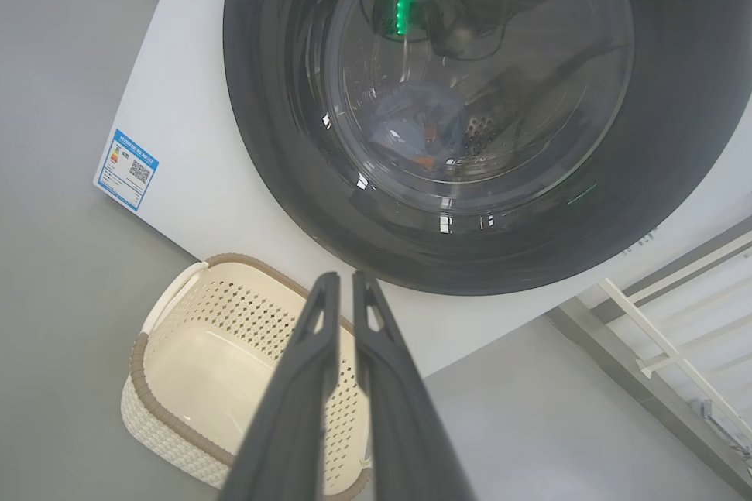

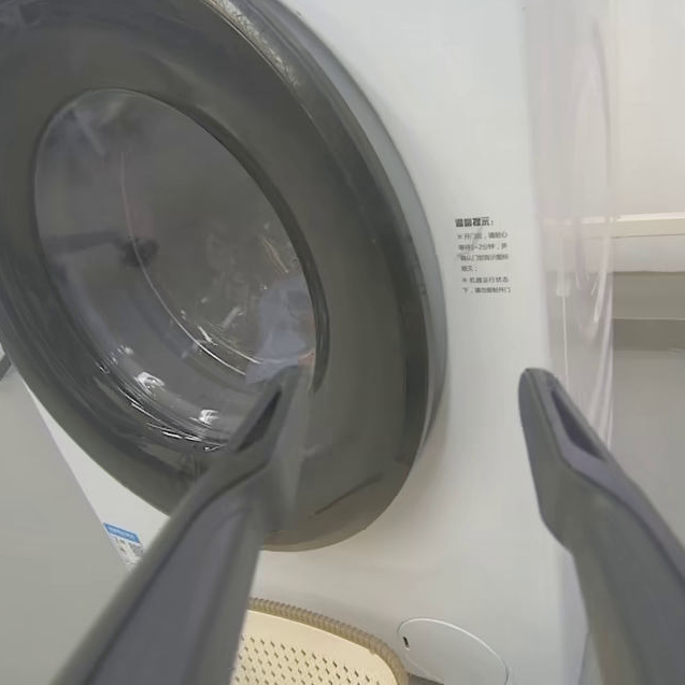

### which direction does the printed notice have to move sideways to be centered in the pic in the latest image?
Left

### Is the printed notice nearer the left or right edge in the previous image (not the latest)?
Left

